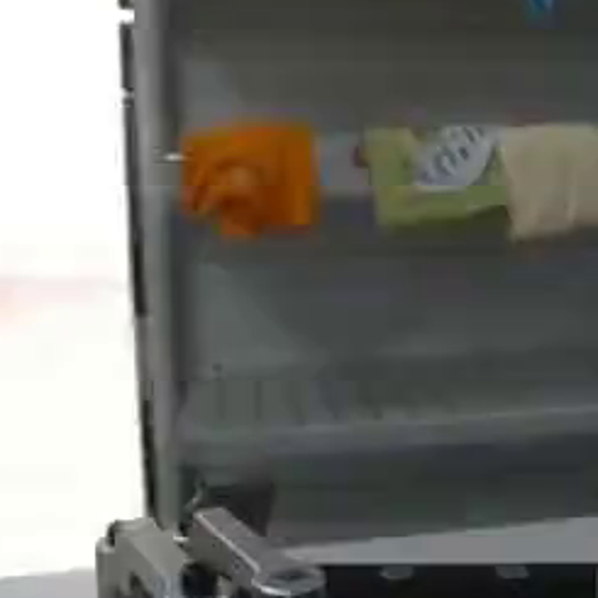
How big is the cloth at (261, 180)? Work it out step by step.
True size ≈ 17.8 cm
Endpoints: (184, 180), (316, 180)
Size in pixels = 316 - 184 = 132 px
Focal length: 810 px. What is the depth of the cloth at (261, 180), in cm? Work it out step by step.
Distance from the camera = focal length × true size / size in pixels = 810 × 17.8 / 132 = 109.2 cm
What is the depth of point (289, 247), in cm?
149.3
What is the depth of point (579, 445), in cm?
160.0
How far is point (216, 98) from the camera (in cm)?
148.0
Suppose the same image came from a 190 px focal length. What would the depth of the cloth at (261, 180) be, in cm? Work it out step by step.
Distance from the camera = focal length × true size / size in pixels = 190 × 17.8 / 132 = 25.6 cm
